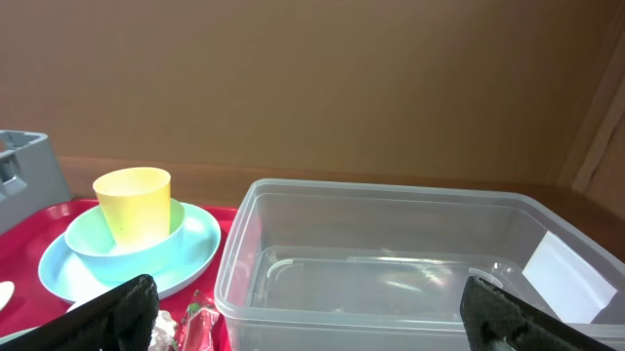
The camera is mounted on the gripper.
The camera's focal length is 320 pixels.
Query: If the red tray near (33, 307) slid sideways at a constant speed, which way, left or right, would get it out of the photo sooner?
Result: left
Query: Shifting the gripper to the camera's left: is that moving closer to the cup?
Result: yes
